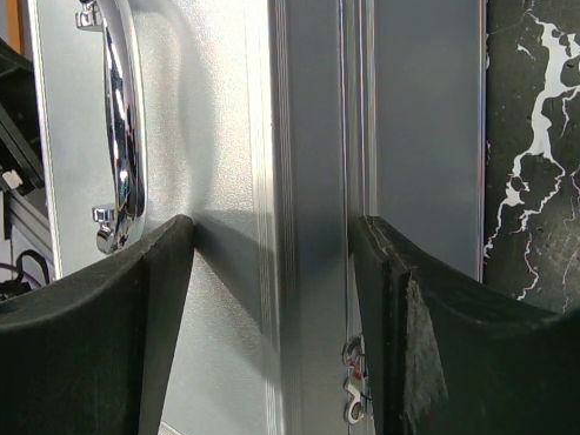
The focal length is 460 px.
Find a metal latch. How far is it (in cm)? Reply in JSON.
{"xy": [358, 385], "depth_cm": 15.1}
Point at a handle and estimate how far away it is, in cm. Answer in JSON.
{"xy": [106, 11], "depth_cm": 13.7}
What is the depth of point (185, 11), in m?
0.136
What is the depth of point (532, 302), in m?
0.233
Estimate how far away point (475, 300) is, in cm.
7.7
